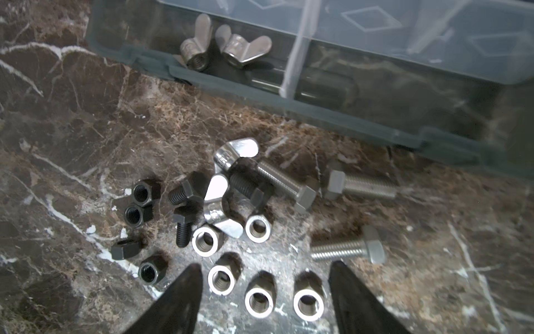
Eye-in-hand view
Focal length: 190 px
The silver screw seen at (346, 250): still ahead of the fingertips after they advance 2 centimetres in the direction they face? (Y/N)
Y

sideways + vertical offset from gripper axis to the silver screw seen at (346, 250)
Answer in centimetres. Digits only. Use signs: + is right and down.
(5.8, 2.5)

